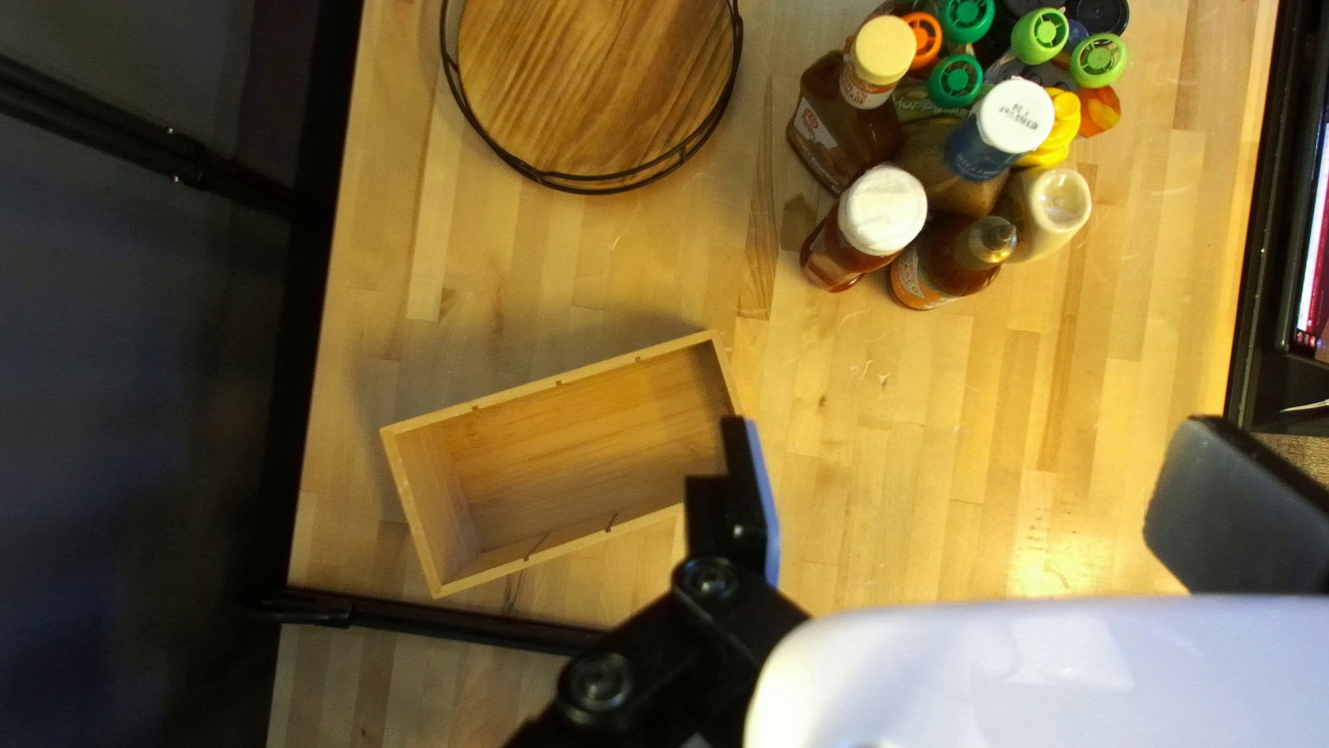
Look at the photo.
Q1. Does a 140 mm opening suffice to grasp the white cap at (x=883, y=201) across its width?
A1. yes

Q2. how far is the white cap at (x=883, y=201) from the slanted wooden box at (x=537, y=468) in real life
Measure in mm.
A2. 344 mm

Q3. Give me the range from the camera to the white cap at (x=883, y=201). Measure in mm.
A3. 465 mm

